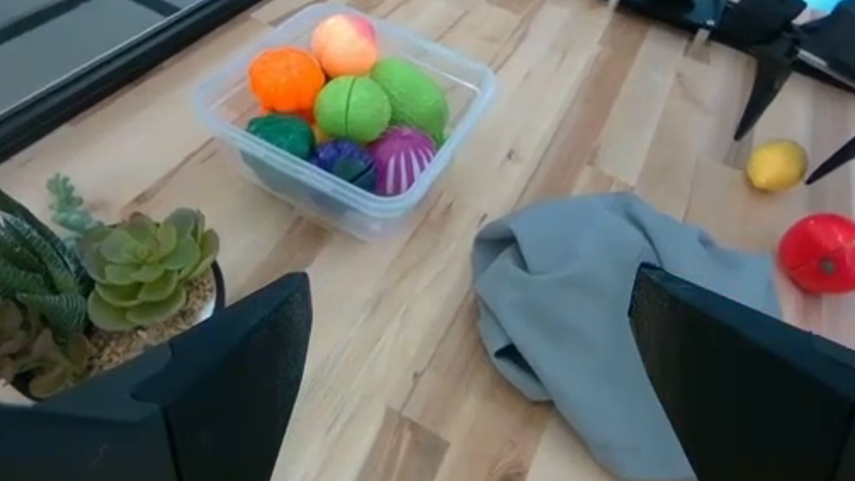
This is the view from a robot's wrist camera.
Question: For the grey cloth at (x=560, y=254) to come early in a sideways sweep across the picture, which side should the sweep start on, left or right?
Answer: right

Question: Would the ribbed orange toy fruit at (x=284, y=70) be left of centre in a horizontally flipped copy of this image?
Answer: no

